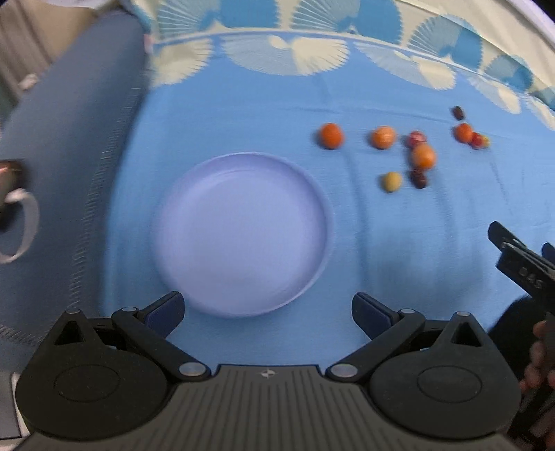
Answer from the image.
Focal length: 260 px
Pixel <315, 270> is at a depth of 261 mm.
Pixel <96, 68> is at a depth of 274 mm.
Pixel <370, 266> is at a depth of 272 mm.
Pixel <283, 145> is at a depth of 354 mm.
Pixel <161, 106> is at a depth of 394 mm.
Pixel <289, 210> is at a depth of 299 mm.
